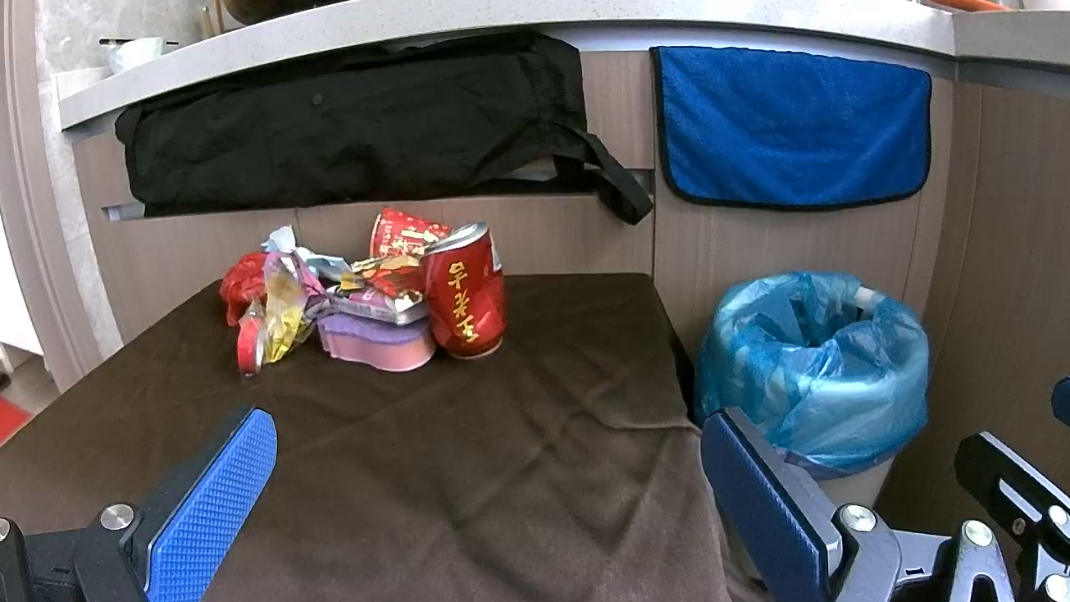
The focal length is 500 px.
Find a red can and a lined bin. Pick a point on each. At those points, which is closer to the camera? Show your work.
Red can: pixel (466, 299), depth ≈ 40.5 cm
Lined bin: pixel (815, 369), depth ≈ 34.0 cm
Comparison: 34.0 < 40.5
Closer to the camera: lined bin
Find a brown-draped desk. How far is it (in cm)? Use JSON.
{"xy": [446, 484], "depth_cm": 28.7}
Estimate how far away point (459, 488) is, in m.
0.283
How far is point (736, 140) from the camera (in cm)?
47.5
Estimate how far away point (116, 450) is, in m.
0.306
